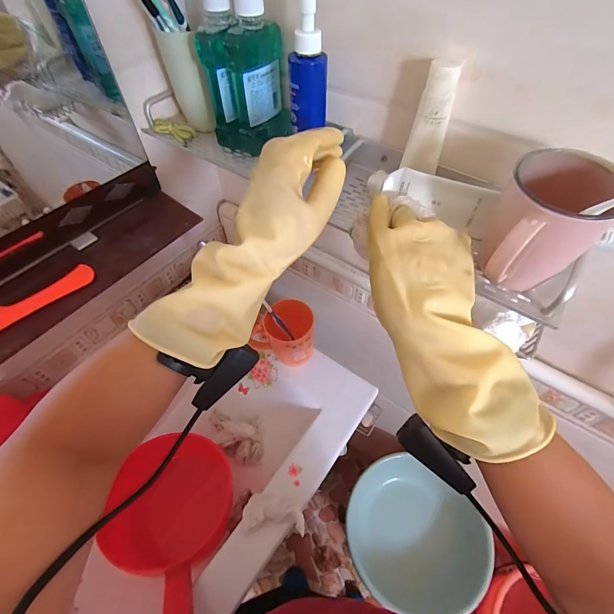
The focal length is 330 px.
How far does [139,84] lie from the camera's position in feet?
1.546

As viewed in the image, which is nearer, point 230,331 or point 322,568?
point 230,331

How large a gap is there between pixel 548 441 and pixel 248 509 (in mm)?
393

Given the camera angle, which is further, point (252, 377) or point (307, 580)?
point (307, 580)

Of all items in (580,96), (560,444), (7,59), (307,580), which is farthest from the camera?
(307,580)

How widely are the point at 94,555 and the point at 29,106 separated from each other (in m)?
0.949

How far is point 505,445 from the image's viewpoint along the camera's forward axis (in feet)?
0.786

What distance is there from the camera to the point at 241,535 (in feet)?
1.509

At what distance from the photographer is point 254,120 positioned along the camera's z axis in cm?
42.4

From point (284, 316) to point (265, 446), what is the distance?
0.849 ft

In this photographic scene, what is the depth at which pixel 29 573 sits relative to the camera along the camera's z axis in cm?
17.3

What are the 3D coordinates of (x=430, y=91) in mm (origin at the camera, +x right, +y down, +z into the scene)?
(119, -206, 319)

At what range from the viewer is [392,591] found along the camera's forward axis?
84.3cm

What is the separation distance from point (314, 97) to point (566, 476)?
41.7 cm

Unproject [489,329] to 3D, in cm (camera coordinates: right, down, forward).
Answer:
(20.4, 2.6, 36.5)

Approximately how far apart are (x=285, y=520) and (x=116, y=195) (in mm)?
540

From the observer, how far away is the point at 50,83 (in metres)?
0.623

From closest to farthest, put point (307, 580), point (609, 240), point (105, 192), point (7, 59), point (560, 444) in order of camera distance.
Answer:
point (560, 444) → point (609, 240) → point (105, 192) → point (7, 59) → point (307, 580)

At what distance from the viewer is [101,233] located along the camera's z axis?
50.8 centimetres

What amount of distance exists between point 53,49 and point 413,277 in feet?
2.821

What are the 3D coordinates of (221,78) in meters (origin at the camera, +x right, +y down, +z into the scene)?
(-0.102, -0.271, 0.399)

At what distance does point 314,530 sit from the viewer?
118.2cm

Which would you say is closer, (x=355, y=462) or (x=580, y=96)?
(x=580, y=96)
